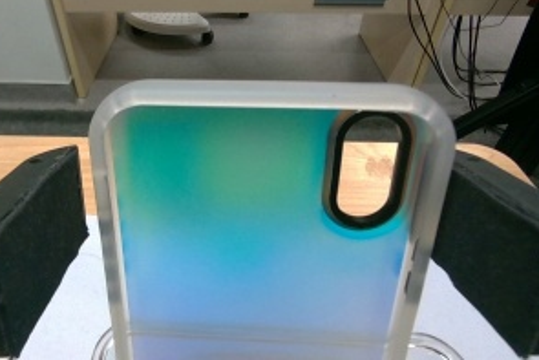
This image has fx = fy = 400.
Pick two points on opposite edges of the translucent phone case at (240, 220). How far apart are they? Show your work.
Physical size ~ 6.4 cm
Edges: (99, 220), (437, 220)
Apparent size = 437 - 99 = 338 px
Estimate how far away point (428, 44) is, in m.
1.274
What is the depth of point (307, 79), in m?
1.563
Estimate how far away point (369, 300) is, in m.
0.085
